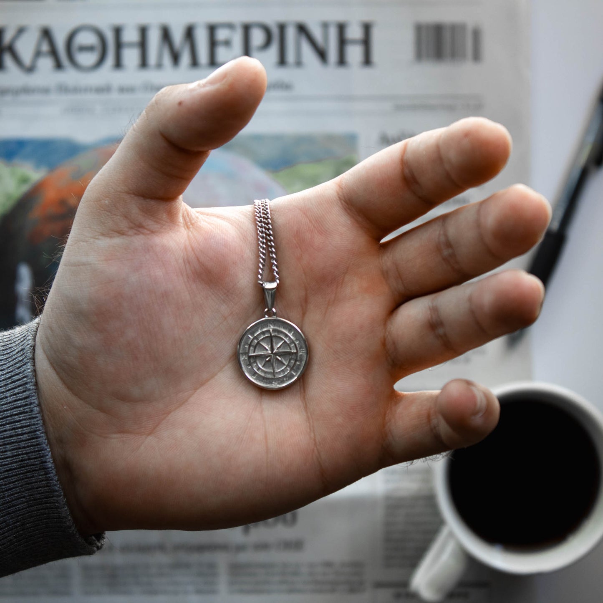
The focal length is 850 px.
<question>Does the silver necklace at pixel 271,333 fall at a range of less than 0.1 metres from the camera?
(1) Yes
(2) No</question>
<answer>(2) No</answer>
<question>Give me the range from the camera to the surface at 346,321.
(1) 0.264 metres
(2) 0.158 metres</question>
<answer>(1) 0.264 metres</answer>
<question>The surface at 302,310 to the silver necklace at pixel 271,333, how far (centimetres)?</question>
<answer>1.2 centimetres</answer>
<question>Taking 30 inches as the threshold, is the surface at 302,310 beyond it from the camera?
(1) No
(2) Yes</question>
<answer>(1) No</answer>
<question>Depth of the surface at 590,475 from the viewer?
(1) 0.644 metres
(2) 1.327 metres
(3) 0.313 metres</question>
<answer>(3) 0.313 metres</answer>
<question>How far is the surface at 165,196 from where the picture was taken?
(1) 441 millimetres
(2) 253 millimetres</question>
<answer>(2) 253 millimetres</answer>
